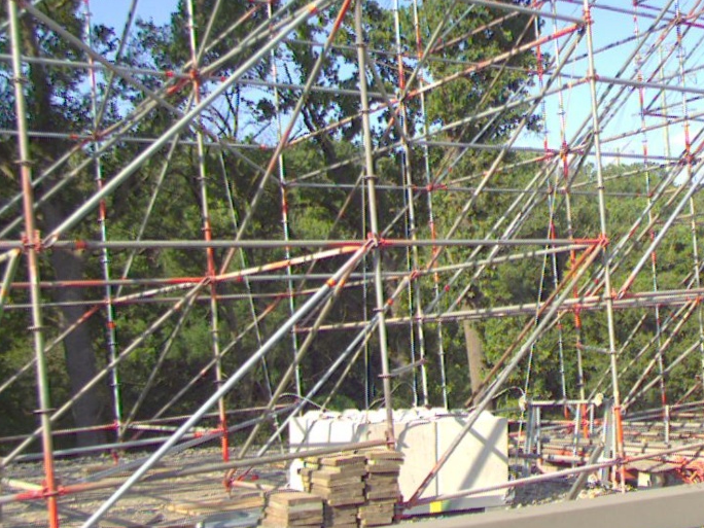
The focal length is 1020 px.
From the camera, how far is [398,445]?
910cm

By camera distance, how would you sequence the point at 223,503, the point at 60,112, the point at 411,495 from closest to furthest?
the point at 411,495, the point at 223,503, the point at 60,112

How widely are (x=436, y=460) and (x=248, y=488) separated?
3293 mm

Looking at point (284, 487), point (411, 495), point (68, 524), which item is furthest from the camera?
point (68, 524)

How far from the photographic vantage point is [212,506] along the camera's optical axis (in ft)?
33.1

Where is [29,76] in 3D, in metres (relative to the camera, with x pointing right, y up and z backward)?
(-1.98, 1.11, -6.76)

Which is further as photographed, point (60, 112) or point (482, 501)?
point (60, 112)

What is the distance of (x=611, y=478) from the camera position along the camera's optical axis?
10.7m

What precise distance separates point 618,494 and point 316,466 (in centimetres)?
317

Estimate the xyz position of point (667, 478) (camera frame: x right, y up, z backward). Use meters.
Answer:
(3.61, -2.35, -11.22)

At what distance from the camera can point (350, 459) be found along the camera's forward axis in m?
7.52

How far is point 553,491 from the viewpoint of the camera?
10.6 metres

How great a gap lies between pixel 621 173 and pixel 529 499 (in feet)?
25.2

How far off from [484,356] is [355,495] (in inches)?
901

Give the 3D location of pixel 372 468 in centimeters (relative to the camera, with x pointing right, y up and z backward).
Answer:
(16, -147, -760)

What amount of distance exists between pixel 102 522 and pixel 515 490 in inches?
152

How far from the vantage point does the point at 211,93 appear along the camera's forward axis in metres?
7.32

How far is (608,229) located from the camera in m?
9.40

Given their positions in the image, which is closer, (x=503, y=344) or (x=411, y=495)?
(x=411, y=495)

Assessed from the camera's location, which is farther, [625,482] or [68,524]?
[625,482]

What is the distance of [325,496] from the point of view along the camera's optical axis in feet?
24.6

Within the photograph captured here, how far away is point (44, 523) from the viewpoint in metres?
9.67

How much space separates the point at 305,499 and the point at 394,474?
765mm
